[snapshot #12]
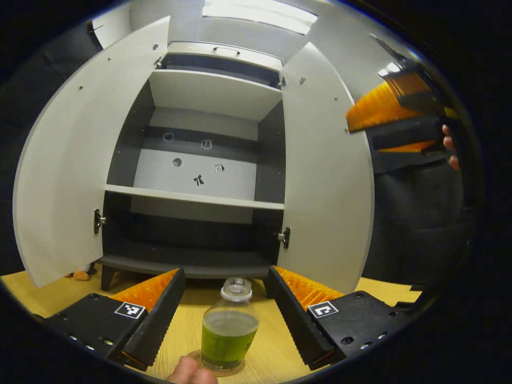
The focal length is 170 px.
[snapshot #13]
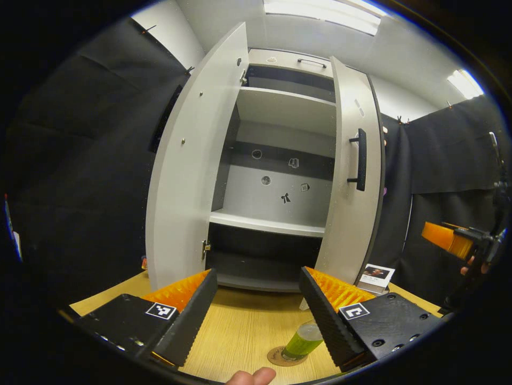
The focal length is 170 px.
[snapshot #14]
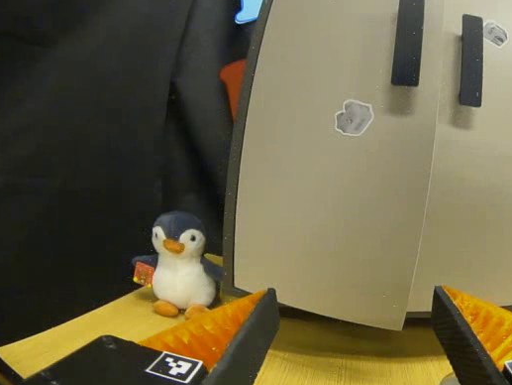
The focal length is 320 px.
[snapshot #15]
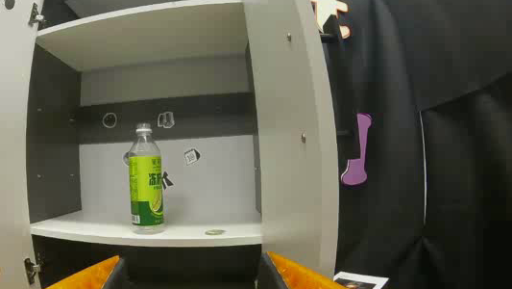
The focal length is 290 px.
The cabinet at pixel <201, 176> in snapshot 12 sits 24.7in from the camera.
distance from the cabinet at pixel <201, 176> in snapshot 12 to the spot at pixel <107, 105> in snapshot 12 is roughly 18.2in
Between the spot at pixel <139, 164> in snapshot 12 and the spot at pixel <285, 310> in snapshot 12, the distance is 26.1in.
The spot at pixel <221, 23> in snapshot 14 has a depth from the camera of 41.8in.
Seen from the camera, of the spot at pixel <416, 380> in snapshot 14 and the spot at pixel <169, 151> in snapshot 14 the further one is the spot at pixel <169, 151> in snapshot 14.
